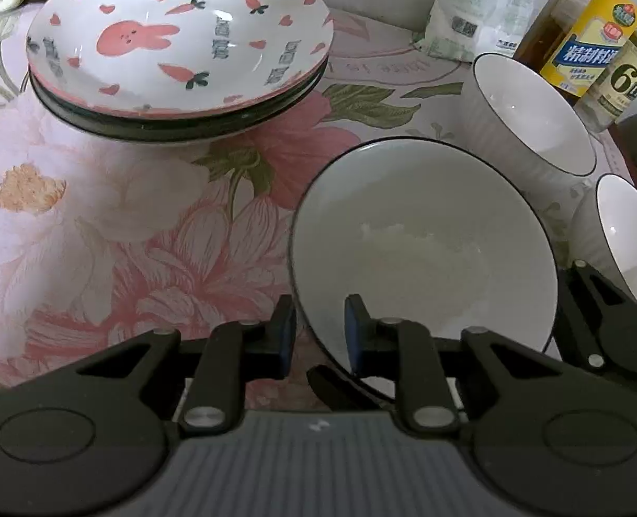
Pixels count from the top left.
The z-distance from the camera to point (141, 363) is 7.7 centimetres.
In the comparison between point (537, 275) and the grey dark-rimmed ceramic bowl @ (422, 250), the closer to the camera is point (537, 275).
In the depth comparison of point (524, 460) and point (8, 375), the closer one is point (524, 460).
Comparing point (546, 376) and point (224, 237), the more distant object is point (224, 237).
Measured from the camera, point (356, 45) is 30.1 centimetres away.
